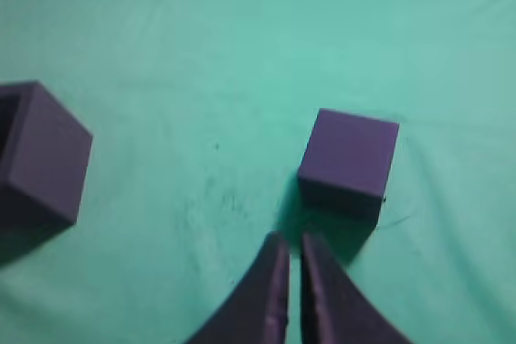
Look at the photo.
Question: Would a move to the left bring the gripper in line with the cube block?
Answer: no

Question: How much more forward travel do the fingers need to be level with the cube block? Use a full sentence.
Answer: The remaining forward travel before the fingers are even with the cube block is 149 millimetres.

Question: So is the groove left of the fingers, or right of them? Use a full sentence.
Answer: Compared with the jaws, the groove is off to the left.

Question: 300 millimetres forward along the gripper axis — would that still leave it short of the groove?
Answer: no

